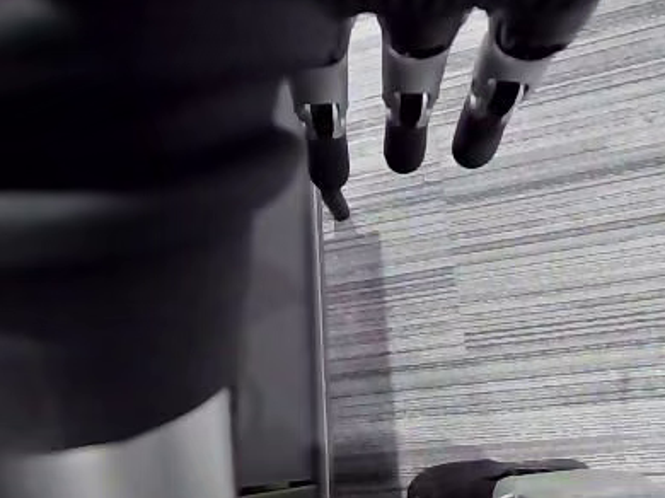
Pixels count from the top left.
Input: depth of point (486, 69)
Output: 6.0 inches
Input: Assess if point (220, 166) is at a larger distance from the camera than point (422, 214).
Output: no
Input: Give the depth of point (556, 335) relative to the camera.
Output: 22.4 inches
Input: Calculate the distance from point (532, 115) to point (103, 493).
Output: 27.3 inches
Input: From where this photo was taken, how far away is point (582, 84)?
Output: 26.3 inches
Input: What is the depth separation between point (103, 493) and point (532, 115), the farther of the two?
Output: 23.3 inches
